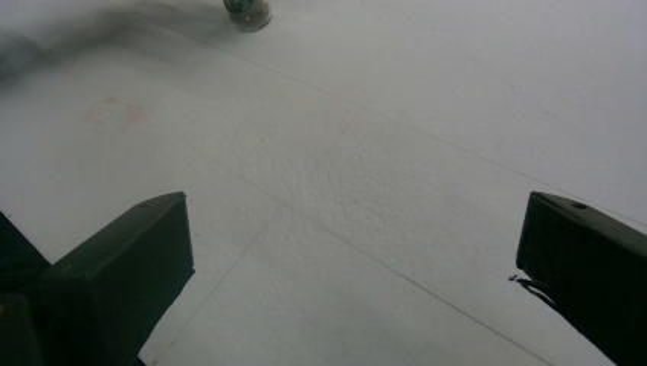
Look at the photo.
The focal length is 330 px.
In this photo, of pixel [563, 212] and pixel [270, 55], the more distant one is pixel [270, 55].
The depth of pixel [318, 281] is 18 cm.
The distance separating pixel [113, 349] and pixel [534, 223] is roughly 10 cm.
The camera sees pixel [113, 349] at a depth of 6 cm.
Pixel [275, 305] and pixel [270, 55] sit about 21 cm from each other.
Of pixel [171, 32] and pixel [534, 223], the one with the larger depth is pixel [171, 32].
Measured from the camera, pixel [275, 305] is 18 cm away.
